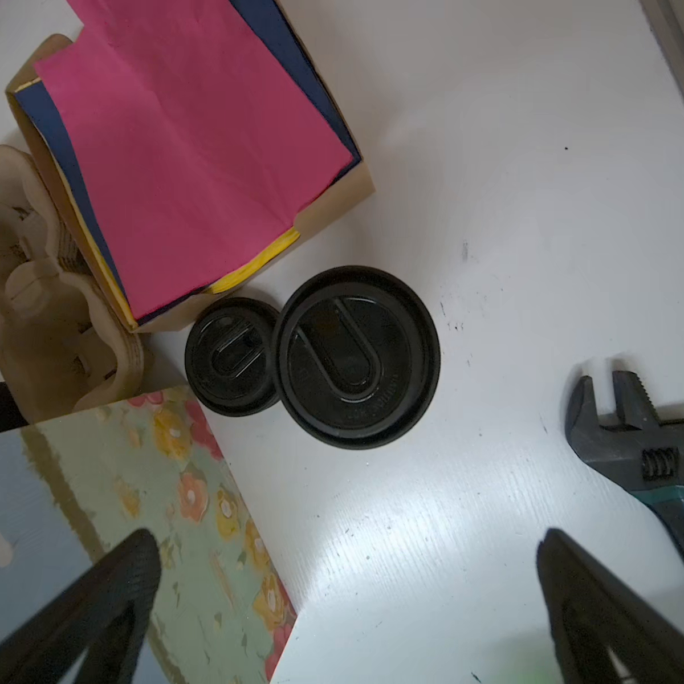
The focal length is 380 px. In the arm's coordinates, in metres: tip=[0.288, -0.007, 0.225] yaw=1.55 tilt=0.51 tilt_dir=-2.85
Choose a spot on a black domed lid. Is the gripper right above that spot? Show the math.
Black domed lid: at (355, 336)
Spot straight below the gripper: (378, 449)
Offset right in the image ≈ -0.011 m
Offset up in the image ≈ 0.053 m
Image right, in the arm's axes = (cos(yaw), sin(yaw)) = (cos(1.55), sin(1.55)) = (0.021, 1.000)
Image up, in the arm's axes = (-sin(yaw), cos(yaw)) = (-1.000, 0.021)
Move = offset right * image right + offset up * image up = -0.011 * (0.021, 1.000) + 0.053 * (-1.000, 0.021) = (-0.053, -0.010) m
Target = tip + move = (0.288, -0.007) + (-0.053, -0.010) = (0.235, -0.017) m
Distance to move = sqrt((-0.053)^2 + (-0.010)^2) = 0.054 m
Lined up (within 0.02 m)? 0.054 >= 0.02, so no
